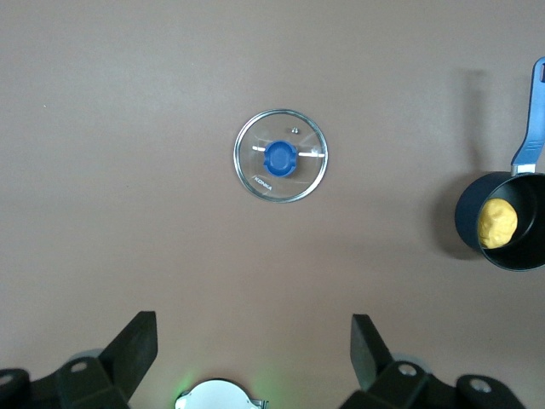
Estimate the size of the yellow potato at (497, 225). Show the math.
Real span: about 8.8 cm
Endpoints: (497, 198), (497, 247)
Span in the image = 247 - 198 = 49 px
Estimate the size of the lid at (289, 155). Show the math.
Real span: about 17.3 cm
Endpoints: (233, 155), (327, 155)
Span in the image = 327 - 233 = 94 px
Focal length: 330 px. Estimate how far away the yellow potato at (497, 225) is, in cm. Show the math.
Depth = focal length * real span / span in the image = 330 * 8.8 / 49 = 59.3 cm
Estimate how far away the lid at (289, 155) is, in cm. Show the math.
Depth = focal length * real span / span in the image = 330 * 17.3 / 94 = 60.7 cm
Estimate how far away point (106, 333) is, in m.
0.698
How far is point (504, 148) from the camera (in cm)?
60.4
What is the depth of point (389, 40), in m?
0.571
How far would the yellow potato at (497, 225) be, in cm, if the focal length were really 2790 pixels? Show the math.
Depth = focal length * real span / span in the image = 2790 * 8.8 / 49 = 501.1 cm
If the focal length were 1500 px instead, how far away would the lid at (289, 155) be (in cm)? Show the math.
Depth = focal length * real span / span in the image = 1500 * 17.3 / 94 = 276.1 cm
